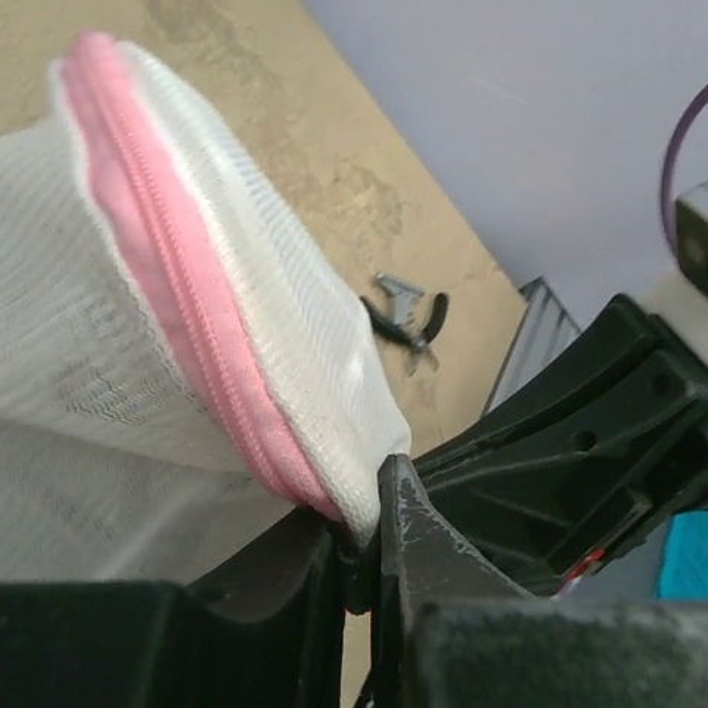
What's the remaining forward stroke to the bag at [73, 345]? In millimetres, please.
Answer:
13 millimetres
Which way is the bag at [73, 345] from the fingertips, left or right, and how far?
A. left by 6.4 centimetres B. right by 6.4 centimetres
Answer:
A
